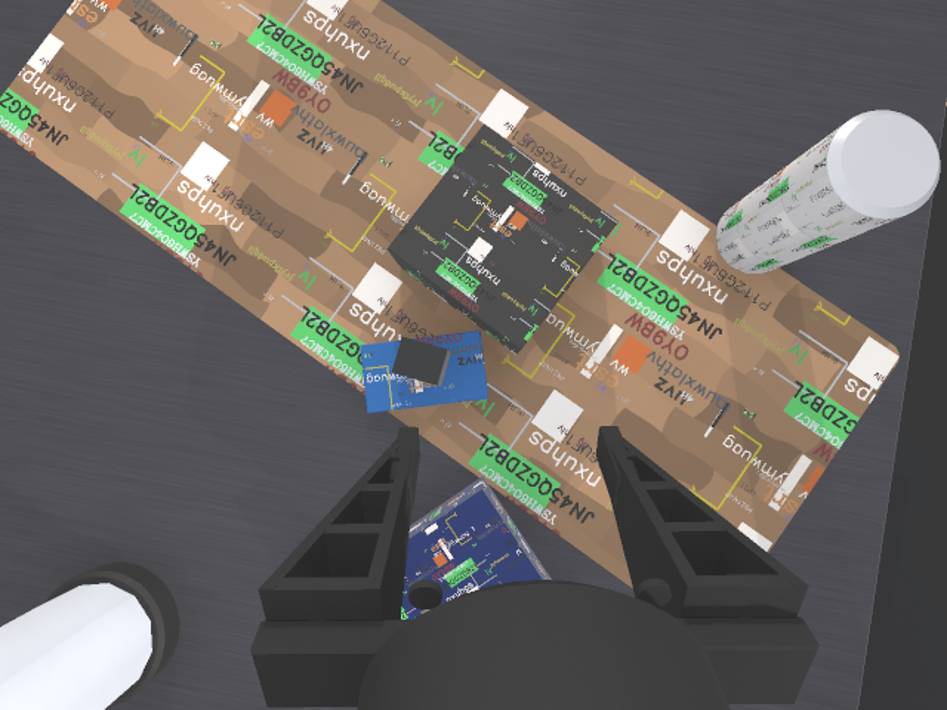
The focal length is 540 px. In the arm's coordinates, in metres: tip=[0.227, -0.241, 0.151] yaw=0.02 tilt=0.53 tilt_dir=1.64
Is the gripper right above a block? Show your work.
Block: pixel (420, 361)
Going straight down, the gripper lands at: (495, 407)
Error right in the picture ~ -0.046 m
Error up in the picture ~ 0.030 m
Picture right, in the arm's axes = (cos(yaw), sin(yaw)) = (cos(0.02), sin(0.02)) = (1.000, 0.020)
Picture up, in the arm's axes = (-sin(yaw), cos(yaw)) = (-0.020, 1.000)
Move = error right * picture right + error up * picture up = -0.046 * (1.000, 0.020) + 0.030 * (-0.020, 1.000) = (-0.047, 0.029) m
Target = tip + move = (0.227, -0.241) + (-0.047, 0.029) = (0.180, -0.212) m
Distance to move = sqrt((-0.047)**2 + 0.029**2) = 0.055 m
Lined up (within 0.02 m)? 0.055 >= 0.02, so no
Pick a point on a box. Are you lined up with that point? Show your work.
Box: pixel (412, 392)
Going straight down, the gripper lands at: (495, 407)
Error right in the picture ~ -0.056 m
Error up in the picture ~ 0.011 m
Picture right, in the arm's axes = (cos(yaw), sin(yaw)) = (cos(0.02), sin(0.02)) = (1.000, 0.020)
Picture up, in the arm's axes = (-sin(yaw), cos(yaw)) = (-0.020, 1.000)
Move = error right * picture right + error up * picture up = -0.056 * (1.000, 0.020) + 0.011 * (-0.020, 1.000) = (-0.056, 0.010) m
Target = tip + move = (0.227, -0.241) + (-0.056, 0.010) = (0.171, -0.231) m
Distance to move = sqrt((-0.056)**2 + 0.010**2) = 0.057 m
Lined up (within 0.02 m)? 0.057 >= 0.02, so no
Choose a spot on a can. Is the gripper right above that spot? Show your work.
Can: pixel (832, 193)
Going straight down, the gripper lands at: (495, 407)
Error right in the picture ~ 0.160 m
Error up in the picture ~ 0.107 m
Picture right, in the arm's axes = (cos(yaw), sin(yaw)) = (cos(0.02), sin(0.02)) = (1.000, 0.020)
Picture up, in the arm's axes = (-sin(yaw), cos(yaw)) = (-0.020, 1.000)
Move = error right * picture right + error up * picture up = 0.160 * (1.000, 0.020) + 0.107 * (-0.020, 1.000) = (0.158, 0.110) m
Target = tip + move = (0.227, -0.241) + (0.158, 0.110) = (0.385, -0.131) m
Distance to move = sqrt(0.158**2 + 0.110**2) = 0.193 m
Lined up (within 0.02 m)? 0.193 >= 0.02, so no
